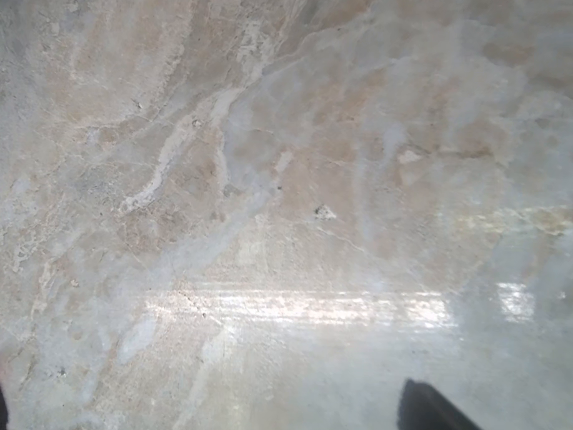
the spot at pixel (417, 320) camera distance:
21 centimetres
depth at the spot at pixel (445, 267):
20 centimetres
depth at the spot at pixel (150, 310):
23 centimetres
